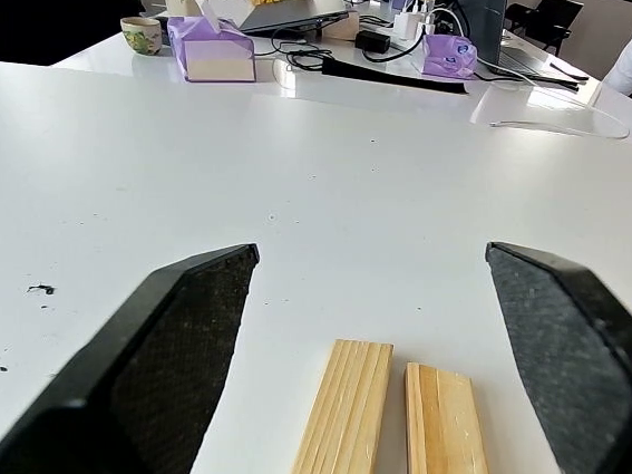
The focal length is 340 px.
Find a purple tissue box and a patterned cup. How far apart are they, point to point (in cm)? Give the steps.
Purple tissue box: at (210, 55), depth ~ 47.1 cm
Patterned cup: at (143, 32), depth ~ 50.8 cm
Difference in the image plane ~ 12.9 cm
Depth difference = 50.8 - 47.1 = 3.7 cm
Total distance = sqrt(difference in the image plane**2 + depth difference**2) = sqrt(12.9**2 + 3.7**2) = 13.4 cm
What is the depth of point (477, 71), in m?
0.807
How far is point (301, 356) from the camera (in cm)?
19.9
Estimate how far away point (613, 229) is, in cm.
37.2
